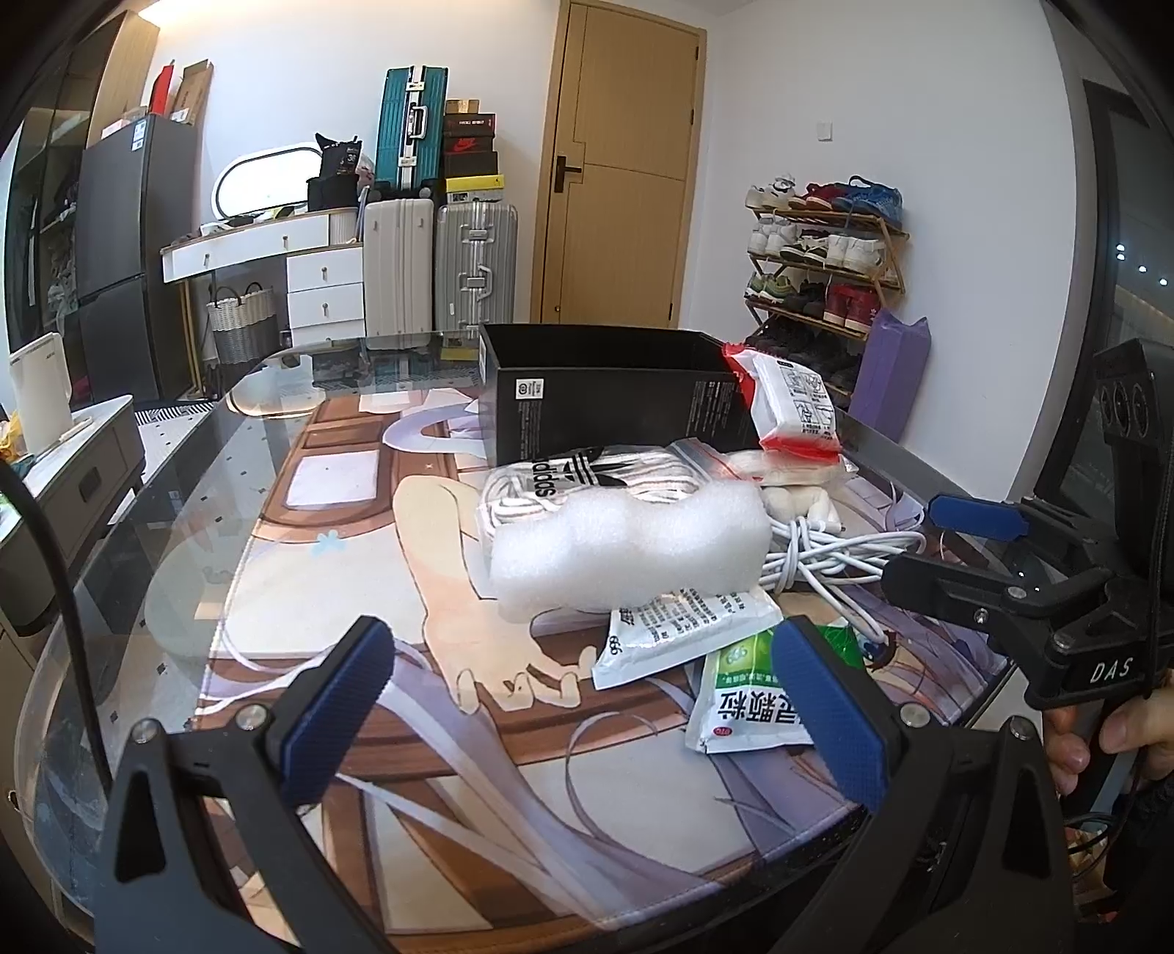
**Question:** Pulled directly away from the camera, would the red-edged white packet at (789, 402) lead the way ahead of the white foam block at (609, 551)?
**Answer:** yes

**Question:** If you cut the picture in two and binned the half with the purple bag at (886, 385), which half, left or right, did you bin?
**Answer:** right

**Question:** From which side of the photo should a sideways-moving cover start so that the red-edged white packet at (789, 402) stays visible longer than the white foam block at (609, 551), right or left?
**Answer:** left

